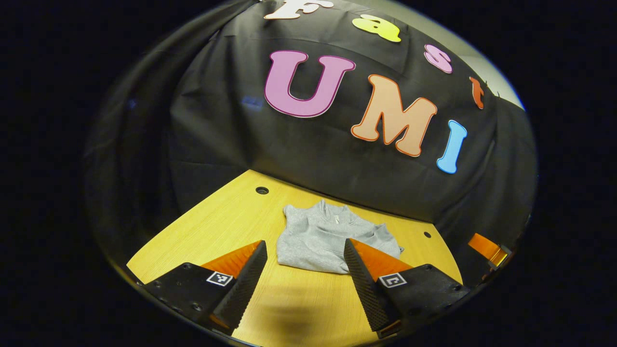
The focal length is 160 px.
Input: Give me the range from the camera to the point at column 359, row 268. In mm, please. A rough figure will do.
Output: About 91 millimeters.
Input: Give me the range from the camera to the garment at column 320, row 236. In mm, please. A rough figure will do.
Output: About 423 millimeters.
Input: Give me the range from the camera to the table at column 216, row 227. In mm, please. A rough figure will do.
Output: About 336 millimeters.
